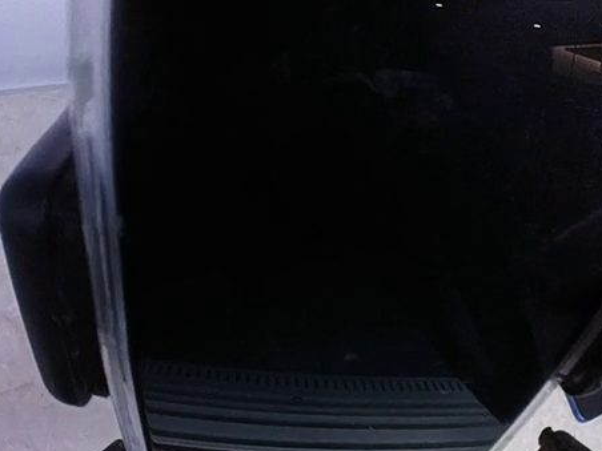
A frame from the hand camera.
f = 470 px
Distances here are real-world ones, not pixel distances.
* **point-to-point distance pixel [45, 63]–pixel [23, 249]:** 55.5 centimeters
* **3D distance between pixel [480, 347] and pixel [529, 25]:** 4.3 centimeters
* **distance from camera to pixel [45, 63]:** 48.3 centimeters
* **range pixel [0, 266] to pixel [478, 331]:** 39.8 centimeters
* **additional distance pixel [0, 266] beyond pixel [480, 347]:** 28.1 centimeters
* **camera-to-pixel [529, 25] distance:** 3.5 centimeters
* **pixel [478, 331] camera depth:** 5.8 centimeters
